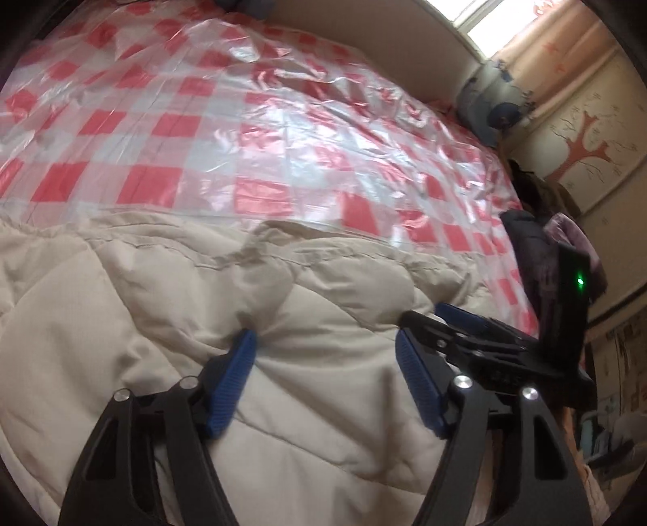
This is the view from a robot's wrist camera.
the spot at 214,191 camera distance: 0.215 m
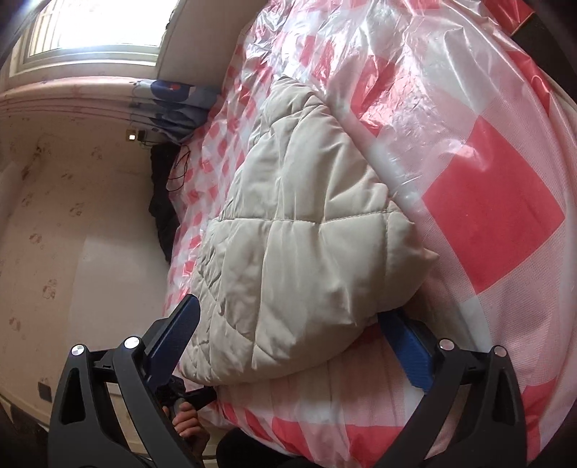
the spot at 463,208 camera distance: 0.067 m
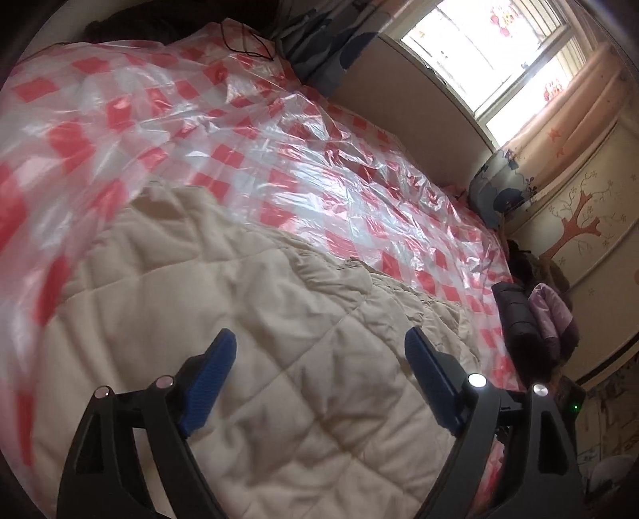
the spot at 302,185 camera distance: 0.458 m
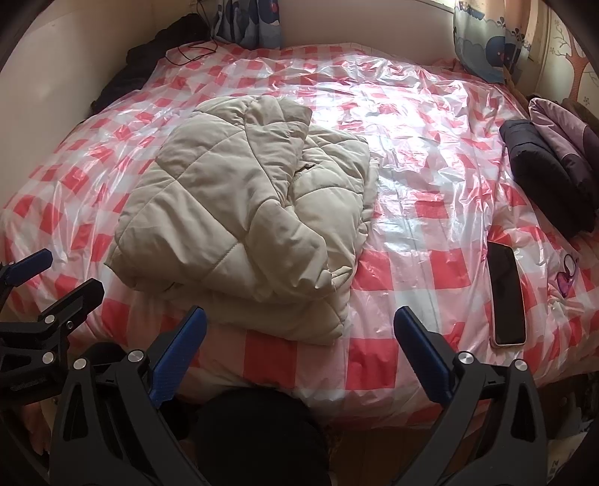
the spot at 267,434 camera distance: 0.157 m
